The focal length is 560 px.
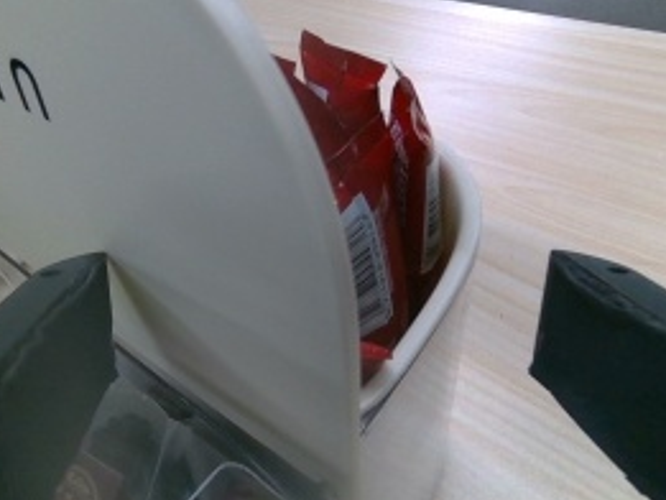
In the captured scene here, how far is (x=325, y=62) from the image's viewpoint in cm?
12.5

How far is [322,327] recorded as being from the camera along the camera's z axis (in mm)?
74

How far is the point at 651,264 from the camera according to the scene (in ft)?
0.872

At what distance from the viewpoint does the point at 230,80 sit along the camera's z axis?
0.059 meters

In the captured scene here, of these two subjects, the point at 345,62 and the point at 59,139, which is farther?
the point at 345,62

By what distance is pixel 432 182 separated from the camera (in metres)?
0.112

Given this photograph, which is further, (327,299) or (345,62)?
(345,62)

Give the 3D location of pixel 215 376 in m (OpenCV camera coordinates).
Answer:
(-0.023, 0.025, 0.106)

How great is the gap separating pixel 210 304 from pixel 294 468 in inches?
1.60

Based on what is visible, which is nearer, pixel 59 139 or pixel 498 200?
pixel 59 139

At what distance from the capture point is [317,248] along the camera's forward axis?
0.066 meters

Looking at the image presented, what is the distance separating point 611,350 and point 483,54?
1.155ft

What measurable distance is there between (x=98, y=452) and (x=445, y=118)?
0.292 metres

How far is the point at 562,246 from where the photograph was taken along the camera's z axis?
0.914 ft

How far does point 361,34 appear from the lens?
436mm

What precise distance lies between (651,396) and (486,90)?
32.0 centimetres

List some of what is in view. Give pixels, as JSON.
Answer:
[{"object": "white organiser box", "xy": [159, 172]}]

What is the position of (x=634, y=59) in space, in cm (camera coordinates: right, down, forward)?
(18.8, -12.0, 36.8)
